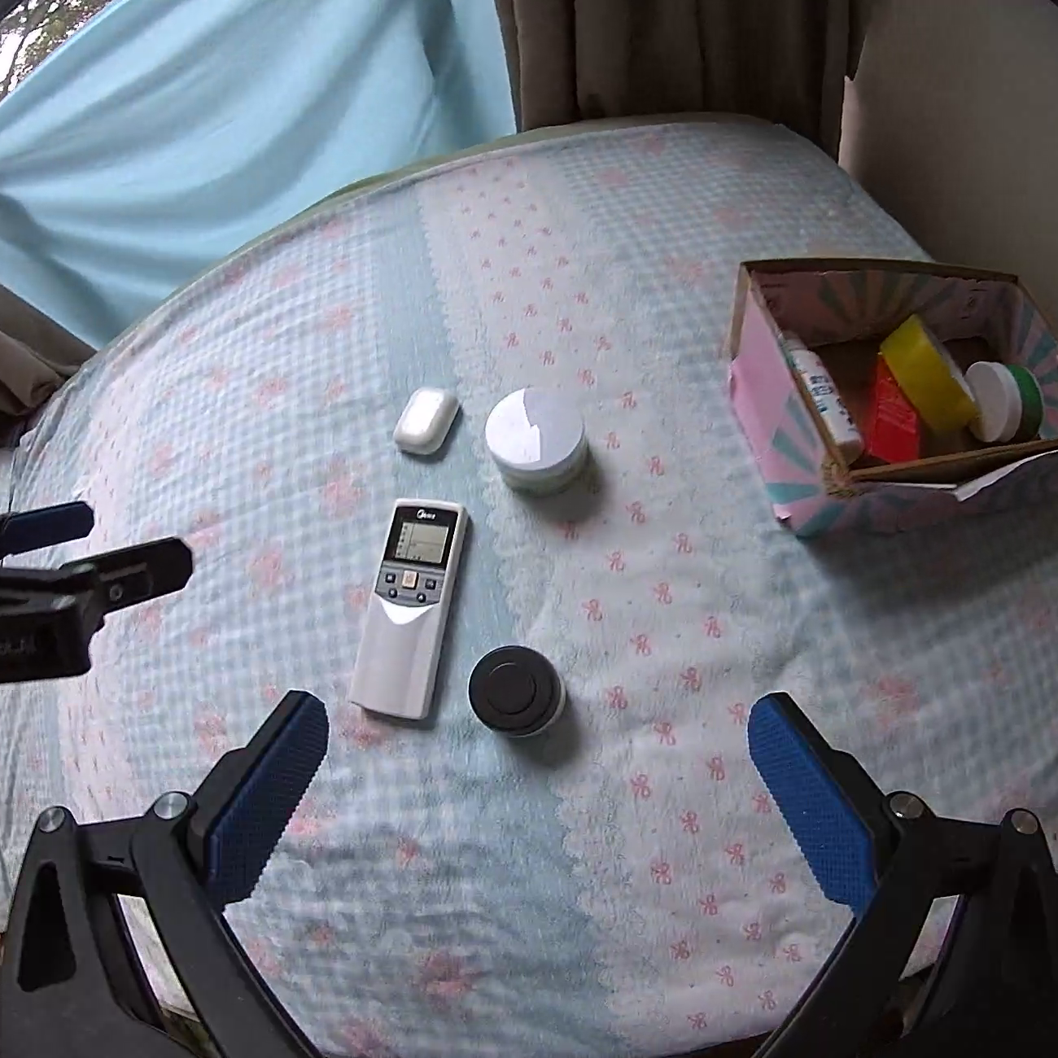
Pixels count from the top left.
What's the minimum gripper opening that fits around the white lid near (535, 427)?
Width-wise, the white lid near (535, 427) comes in at 2.7 inches.
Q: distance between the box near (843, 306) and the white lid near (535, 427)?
From the box near (843, 306) to the white lid near (535, 427) it is 10.6 inches.
